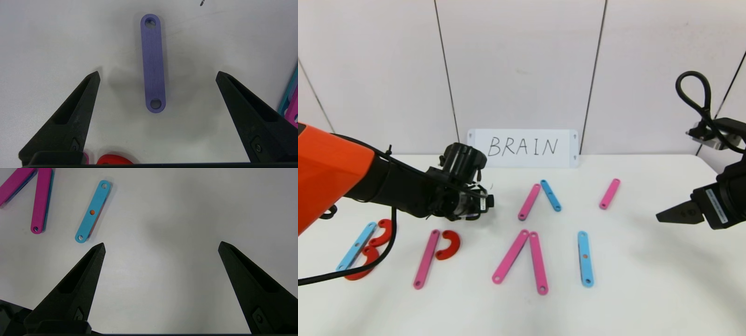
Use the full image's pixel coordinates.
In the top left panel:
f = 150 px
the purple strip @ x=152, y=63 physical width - 1.8 centimetres
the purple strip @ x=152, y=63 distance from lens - 13.2 centimetres
